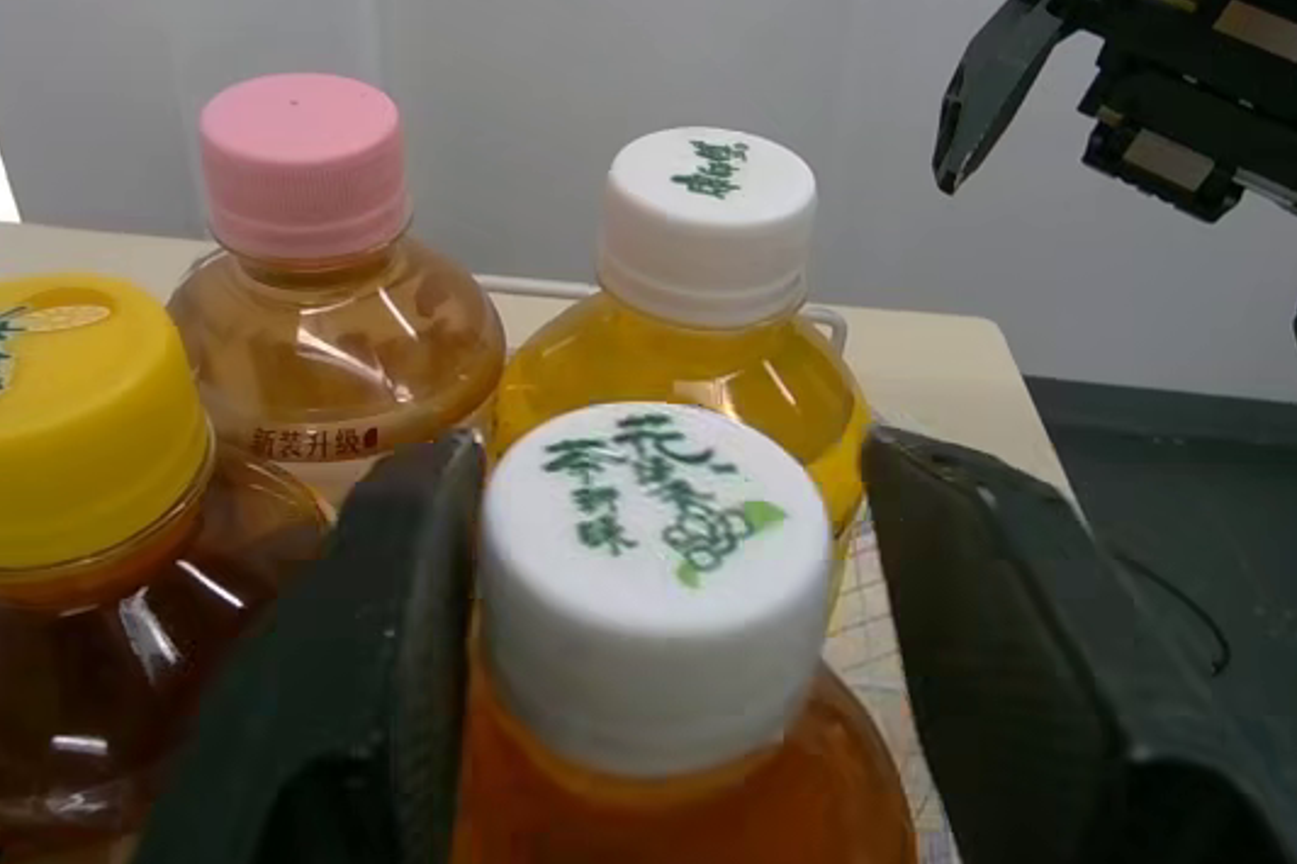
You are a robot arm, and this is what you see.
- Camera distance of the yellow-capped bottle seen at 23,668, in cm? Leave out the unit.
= 10.5
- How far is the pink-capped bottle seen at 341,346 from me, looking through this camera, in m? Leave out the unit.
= 0.150
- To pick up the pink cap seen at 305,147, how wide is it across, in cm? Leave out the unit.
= 2.8
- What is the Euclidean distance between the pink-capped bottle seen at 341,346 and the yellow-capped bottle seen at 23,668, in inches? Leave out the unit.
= 2.5
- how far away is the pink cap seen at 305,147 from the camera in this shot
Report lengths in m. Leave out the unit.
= 0.134
